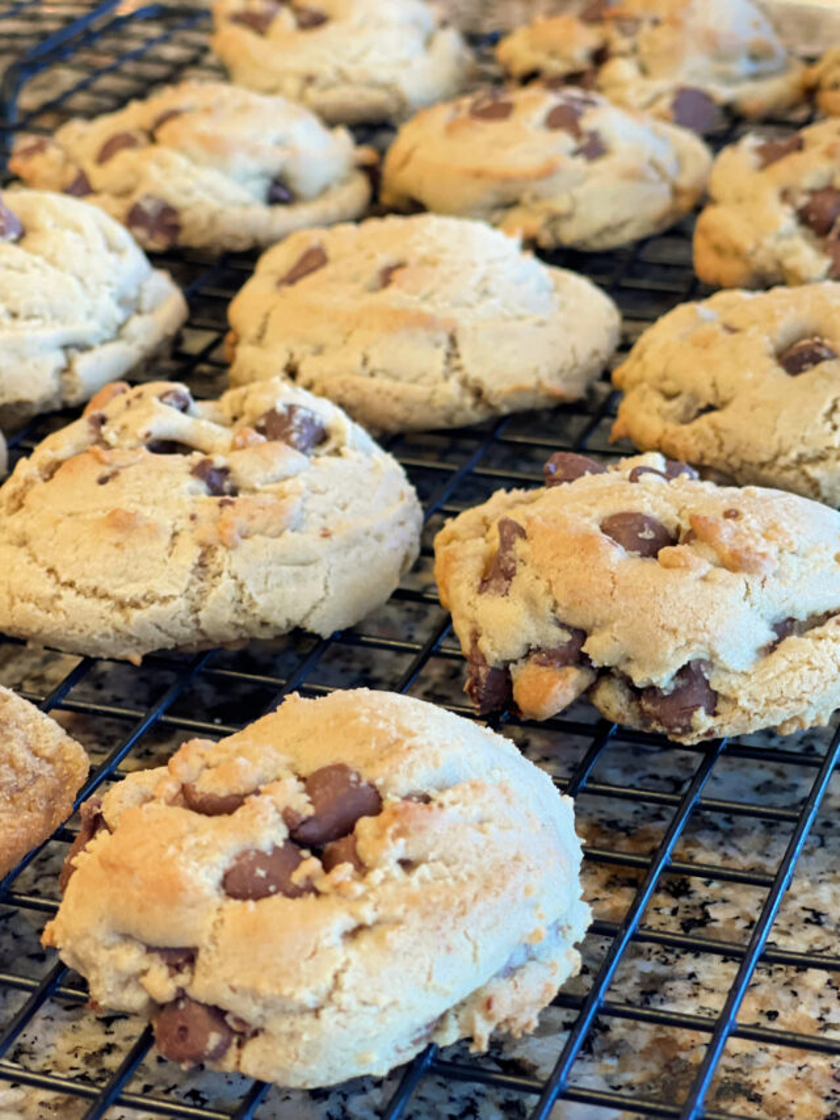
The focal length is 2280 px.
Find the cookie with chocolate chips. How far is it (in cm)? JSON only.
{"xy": [328, 890], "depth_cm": 29.9}
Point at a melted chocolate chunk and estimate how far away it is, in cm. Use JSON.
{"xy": [336, 804], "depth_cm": 30.8}
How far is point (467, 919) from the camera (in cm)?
29.9
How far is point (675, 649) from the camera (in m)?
0.348
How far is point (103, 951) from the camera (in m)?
0.305
